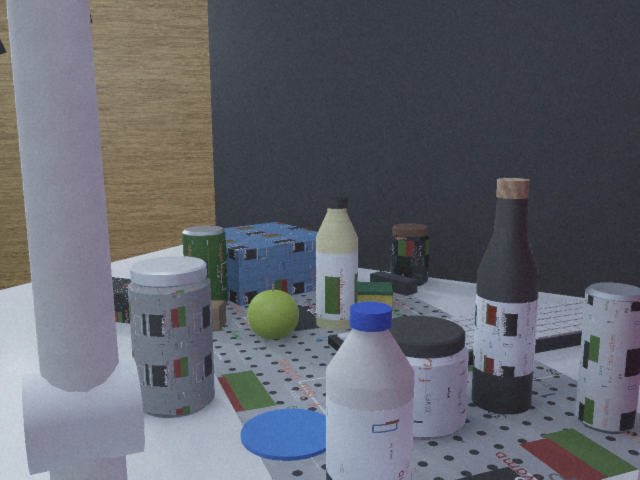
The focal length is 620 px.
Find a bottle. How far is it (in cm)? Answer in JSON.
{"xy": [506, 308], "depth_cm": 60.0}
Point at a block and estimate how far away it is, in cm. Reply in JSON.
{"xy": [398, 282], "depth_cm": 104.1}
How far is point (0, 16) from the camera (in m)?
2.707
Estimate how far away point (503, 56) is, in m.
1.145
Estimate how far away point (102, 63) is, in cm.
283.4
